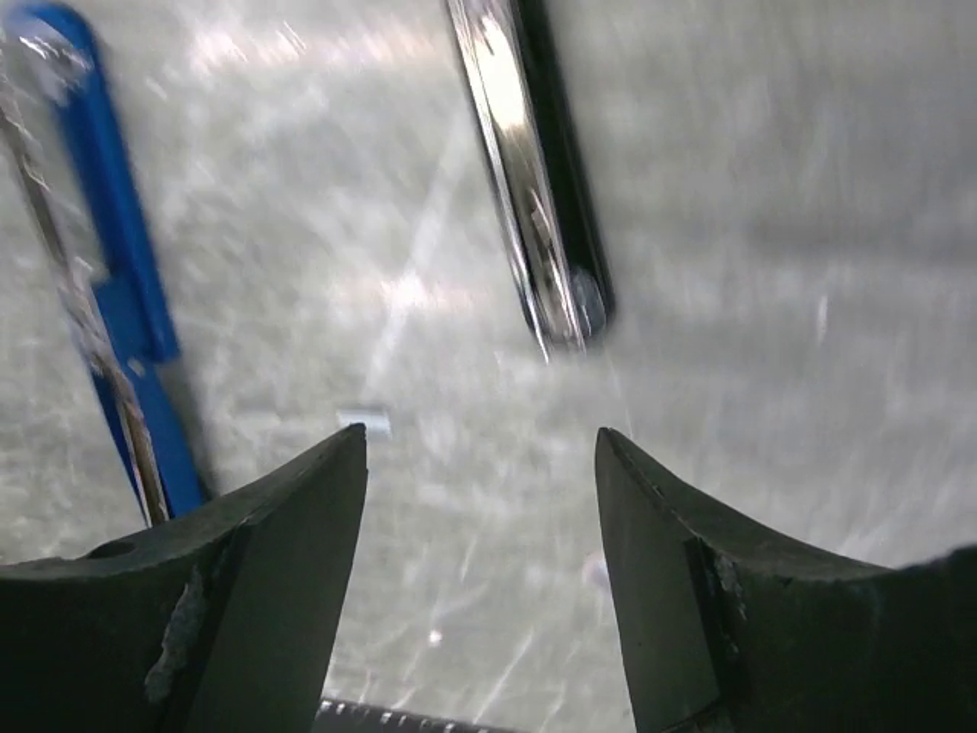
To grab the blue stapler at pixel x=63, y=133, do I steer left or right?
left
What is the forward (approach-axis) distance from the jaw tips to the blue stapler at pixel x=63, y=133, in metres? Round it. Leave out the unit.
0.14
